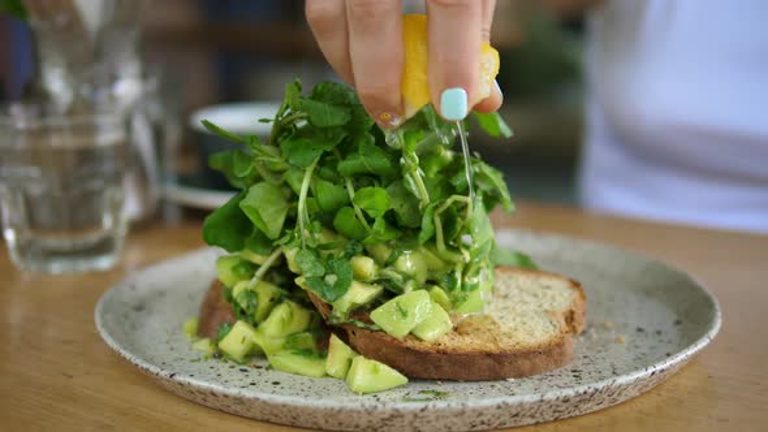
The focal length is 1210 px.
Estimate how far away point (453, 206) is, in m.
0.500
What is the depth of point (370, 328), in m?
0.482
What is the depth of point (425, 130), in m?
0.504
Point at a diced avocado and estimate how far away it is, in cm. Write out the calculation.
Pixel: (372, 376)
Edge pixels: (346, 374), (406, 380)
Size in pixels = sqrt((406 - 346)^2 + (380 - 374)^2) = 60 px
Physical size: about 2.3 cm
Distance = focal length * physical size / size in pixels = 1210 * 2.3 / 60 = 46.4 cm
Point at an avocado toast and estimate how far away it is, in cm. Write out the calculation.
Pixel: (375, 254)
Edge pixels: (211, 163), (576, 332)
Size in pixels = sqrt((576 - 211)^2 + (332 - 163)^2) = 402 px
Physical size: about 16.6 cm
Distance = focal length * physical size / size in pixels = 1210 * 16.6 / 402 = 50.0 cm
